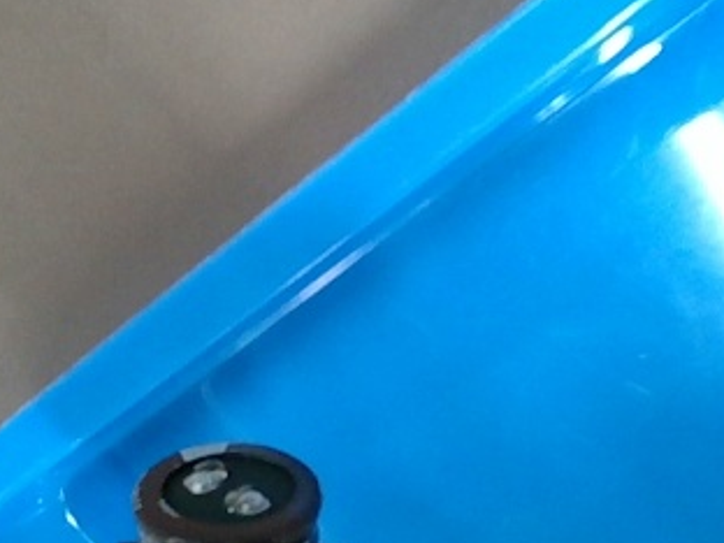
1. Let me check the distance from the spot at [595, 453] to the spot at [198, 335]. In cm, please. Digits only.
10.0
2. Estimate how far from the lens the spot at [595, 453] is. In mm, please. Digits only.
217
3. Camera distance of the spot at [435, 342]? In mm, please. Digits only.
210
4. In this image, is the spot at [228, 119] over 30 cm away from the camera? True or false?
False
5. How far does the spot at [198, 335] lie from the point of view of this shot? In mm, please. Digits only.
179
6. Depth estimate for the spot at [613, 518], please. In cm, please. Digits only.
22.2
